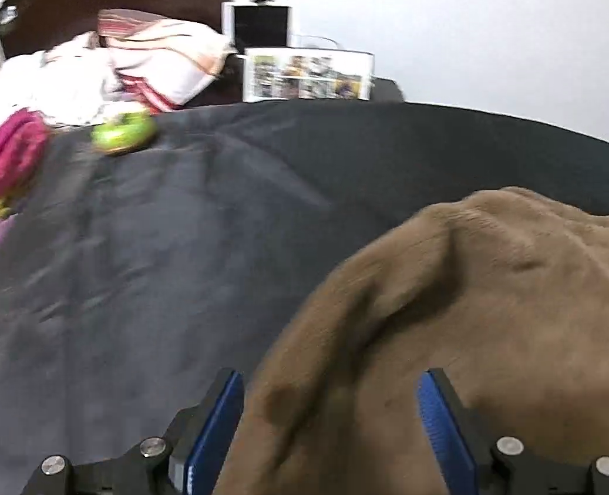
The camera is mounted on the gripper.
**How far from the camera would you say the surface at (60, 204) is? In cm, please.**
31.7 cm

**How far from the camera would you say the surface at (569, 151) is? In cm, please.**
35.0 cm

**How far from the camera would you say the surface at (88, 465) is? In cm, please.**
6.4 cm

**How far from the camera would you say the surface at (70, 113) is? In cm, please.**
93.4 cm

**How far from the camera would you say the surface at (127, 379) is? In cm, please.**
19.4 cm

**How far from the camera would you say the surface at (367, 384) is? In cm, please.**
17.2 cm

